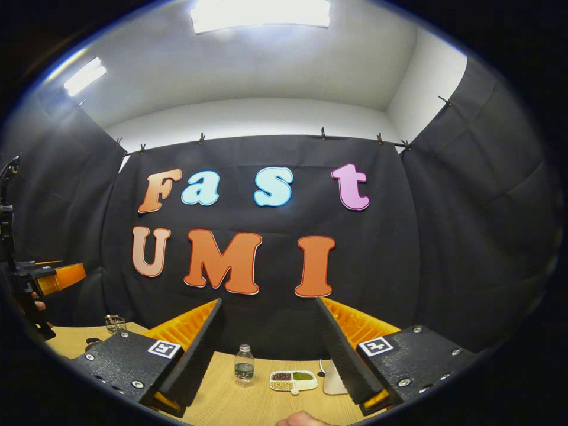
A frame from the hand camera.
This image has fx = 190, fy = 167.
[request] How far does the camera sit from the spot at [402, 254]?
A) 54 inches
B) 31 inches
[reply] B
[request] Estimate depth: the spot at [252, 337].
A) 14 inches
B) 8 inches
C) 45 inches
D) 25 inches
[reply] D
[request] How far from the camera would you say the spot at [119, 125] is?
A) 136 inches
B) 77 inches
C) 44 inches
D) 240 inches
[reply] B
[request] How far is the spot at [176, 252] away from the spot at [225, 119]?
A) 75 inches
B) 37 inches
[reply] A
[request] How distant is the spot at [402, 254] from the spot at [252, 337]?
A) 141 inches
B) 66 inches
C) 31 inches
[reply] C
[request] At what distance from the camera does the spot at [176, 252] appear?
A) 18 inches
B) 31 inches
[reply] B
